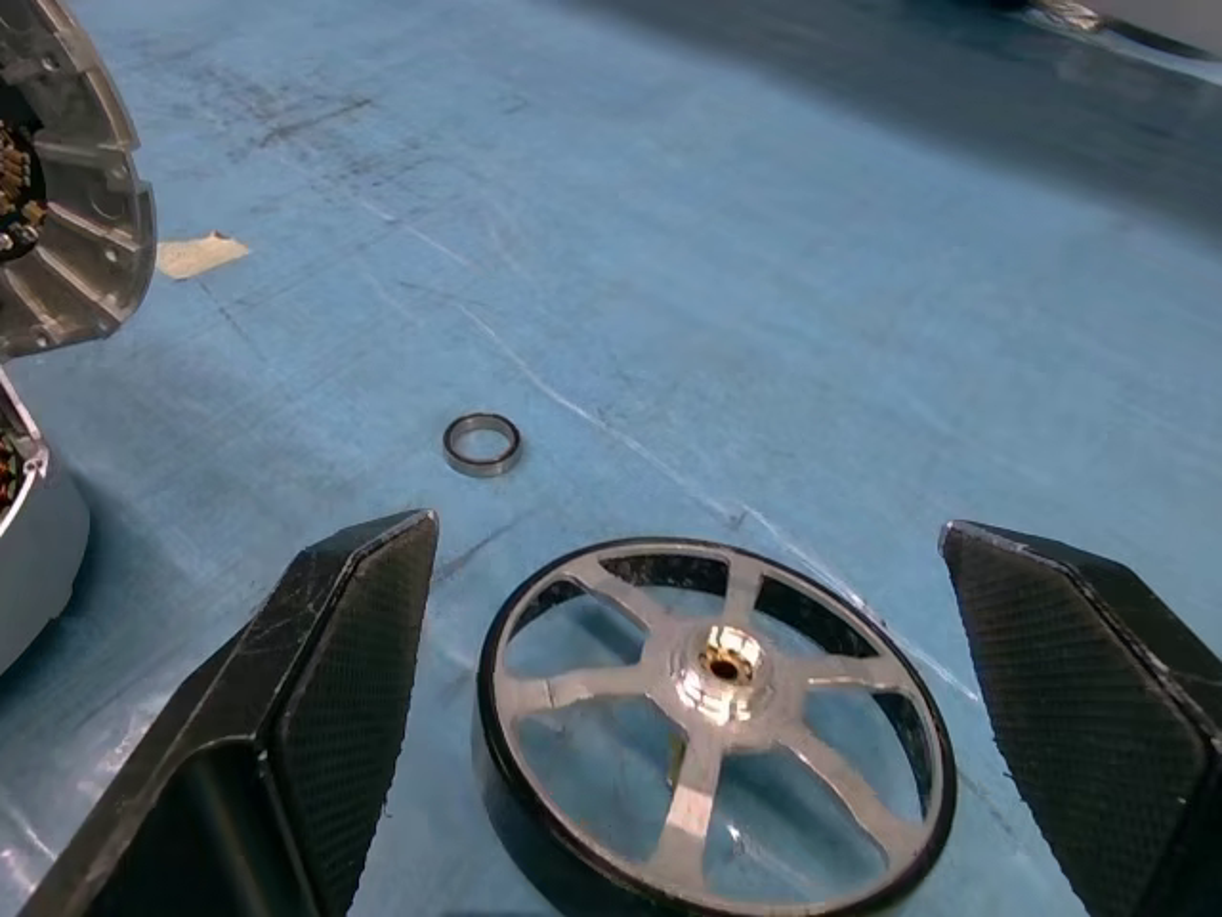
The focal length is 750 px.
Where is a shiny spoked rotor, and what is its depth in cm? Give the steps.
Position in the image: (732, 688)
Edges: (478, 722), (946, 732)
Apparent size = sqrt((946 - 478)**2 + (732 - 722)**2) = 468 px
Actual size ~ 8.1 cm
Depth = focal length * actual size / apparent size = 750 * 8.1 / 468 = 13.0 cm
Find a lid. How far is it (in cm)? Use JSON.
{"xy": [79, 230], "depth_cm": 13.9}
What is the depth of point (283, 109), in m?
0.32
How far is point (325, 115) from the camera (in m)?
0.32
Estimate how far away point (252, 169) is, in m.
0.28
